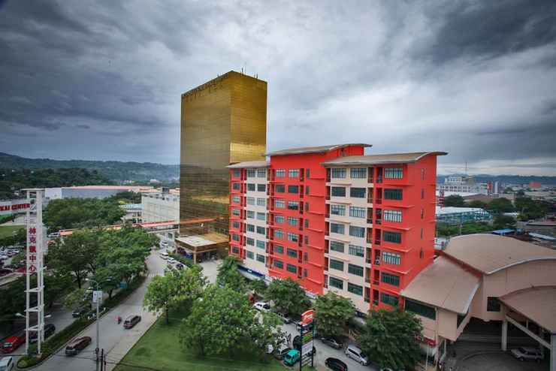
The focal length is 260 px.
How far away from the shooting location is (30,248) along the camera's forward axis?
925 inches

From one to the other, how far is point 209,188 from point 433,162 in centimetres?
3850

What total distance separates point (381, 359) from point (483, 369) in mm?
9481

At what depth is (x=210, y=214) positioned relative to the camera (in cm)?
5194

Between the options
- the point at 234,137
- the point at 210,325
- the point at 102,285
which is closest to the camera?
the point at 210,325

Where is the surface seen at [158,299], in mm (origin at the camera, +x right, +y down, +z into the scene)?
(-12211, 11671, 27141)

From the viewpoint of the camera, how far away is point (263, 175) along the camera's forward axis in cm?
3850

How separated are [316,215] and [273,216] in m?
8.03

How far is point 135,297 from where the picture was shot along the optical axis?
1375 inches

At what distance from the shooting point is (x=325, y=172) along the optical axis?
30.2m

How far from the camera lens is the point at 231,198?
4462 cm

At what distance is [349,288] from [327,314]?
4787 millimetres

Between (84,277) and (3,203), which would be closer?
(3,203)

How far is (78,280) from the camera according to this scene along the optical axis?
116 ft

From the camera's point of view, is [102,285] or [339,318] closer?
[339,318]

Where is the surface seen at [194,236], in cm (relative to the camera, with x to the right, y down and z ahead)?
(-1749, 1059, 5525)

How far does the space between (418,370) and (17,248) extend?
69.4 metres

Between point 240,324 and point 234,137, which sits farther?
point 234,137

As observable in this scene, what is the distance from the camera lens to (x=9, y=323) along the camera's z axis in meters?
27.2

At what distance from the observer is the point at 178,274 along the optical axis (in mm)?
29281

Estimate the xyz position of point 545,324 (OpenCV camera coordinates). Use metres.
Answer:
(20.49, 10.61, 20.25)

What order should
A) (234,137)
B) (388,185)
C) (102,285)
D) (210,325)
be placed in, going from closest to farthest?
(210,325)
(388,185)
(102,285)
(234,137)

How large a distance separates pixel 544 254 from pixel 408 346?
17.9 metres
